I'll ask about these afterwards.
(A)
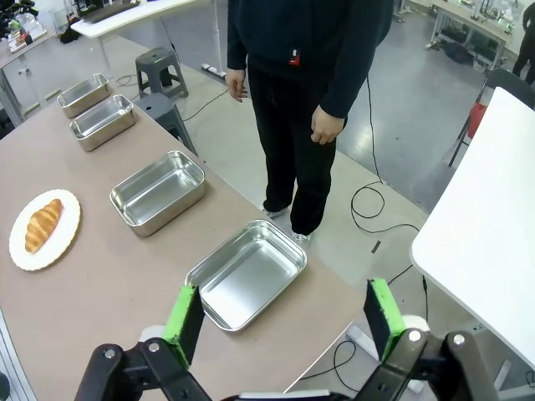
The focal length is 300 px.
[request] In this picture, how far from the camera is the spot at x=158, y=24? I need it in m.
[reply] around 3.53 metres
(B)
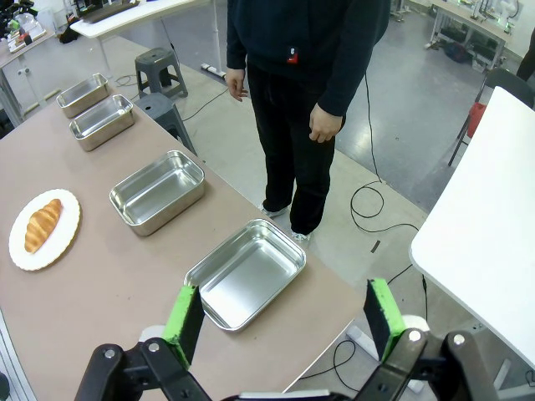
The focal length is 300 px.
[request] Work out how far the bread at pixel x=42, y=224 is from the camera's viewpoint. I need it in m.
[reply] around 0.54 metres
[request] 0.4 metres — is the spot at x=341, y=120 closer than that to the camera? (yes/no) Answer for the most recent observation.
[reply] no
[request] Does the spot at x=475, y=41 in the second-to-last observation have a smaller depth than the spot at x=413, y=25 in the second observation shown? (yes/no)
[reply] yes
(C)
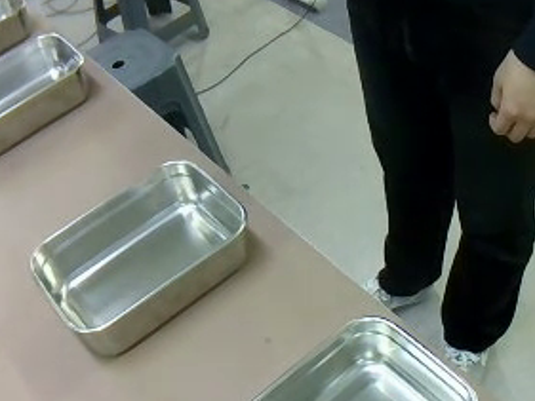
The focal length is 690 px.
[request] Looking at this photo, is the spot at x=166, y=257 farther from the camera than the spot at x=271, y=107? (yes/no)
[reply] no
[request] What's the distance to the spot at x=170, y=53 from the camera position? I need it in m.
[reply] around 1.72 metres
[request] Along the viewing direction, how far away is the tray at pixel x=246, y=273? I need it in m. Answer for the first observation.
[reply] around 0.53 metres
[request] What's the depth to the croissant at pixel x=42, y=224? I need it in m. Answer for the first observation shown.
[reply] around 0.54 metres
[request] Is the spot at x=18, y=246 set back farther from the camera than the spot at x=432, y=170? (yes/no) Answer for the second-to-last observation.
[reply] no
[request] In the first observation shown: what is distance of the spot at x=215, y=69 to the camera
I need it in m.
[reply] around 2.61 metres
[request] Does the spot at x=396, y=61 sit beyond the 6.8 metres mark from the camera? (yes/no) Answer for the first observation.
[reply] no
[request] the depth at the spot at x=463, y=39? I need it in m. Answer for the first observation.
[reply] around 3.16 metres
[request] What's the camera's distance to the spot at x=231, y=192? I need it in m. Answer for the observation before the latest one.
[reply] around 0.64 metres
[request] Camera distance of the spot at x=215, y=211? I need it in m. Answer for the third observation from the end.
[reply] around 0.61 metres
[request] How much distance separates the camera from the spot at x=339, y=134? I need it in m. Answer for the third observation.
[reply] around 2.11 metres
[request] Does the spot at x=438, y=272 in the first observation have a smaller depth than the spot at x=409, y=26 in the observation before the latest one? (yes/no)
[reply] yes
